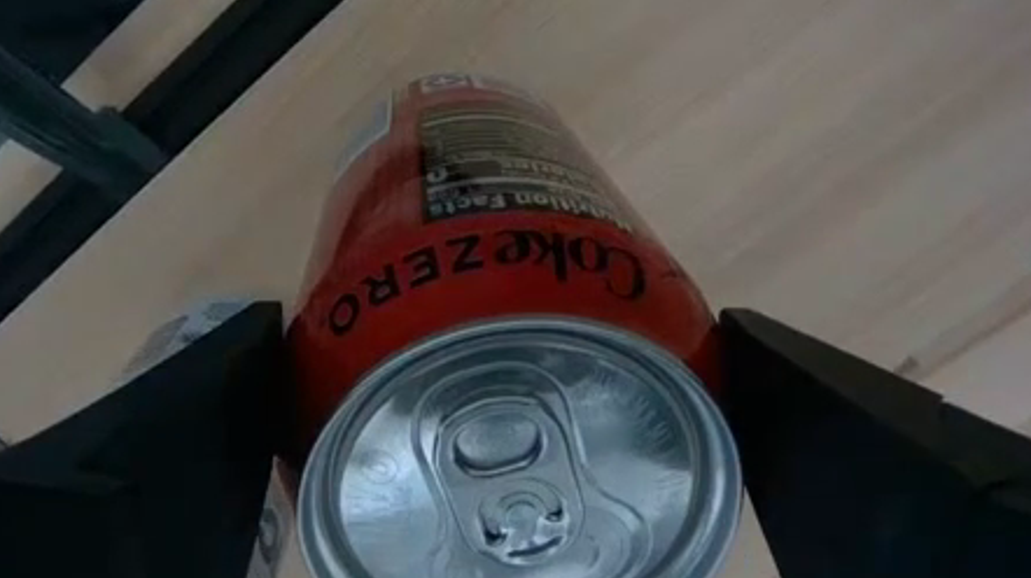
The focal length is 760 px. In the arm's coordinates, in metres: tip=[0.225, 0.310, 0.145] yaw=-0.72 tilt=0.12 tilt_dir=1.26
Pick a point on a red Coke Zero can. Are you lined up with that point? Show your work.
Red Coke Zero can: at (502, 399)
Where the gripper would land: (520, 348)
Gap right in the image ≈ -0.003 m
Gap up in the image ≈ 0.005 m (measured parallel to the ground, though from here the point appears below the landing spot)
Image right, in the arm's axes = (cos(yaw), sin(yaw)) = (cos(-0.72), sin(-0.72)) = (0.752, -0.659)
Image up, in the arm's axes = (-sin(yaw), cos(yaw)) = (0.659, 0.752)
Move = gap right × image right + gap up × image up = -0.003 × (0.752, -0.659) + 0.005 × (0.659, 0.752) = (0.001, 0.006) m
Target = tip + move = (0.225, 0.310) + (0.001, 0.006) = (0.226, 0.316) m
Length of the move = √(0.001² + 0.006²) = 0.006 m
Lined up (within 0.02 m)? 0.006 < 0.02, so yes
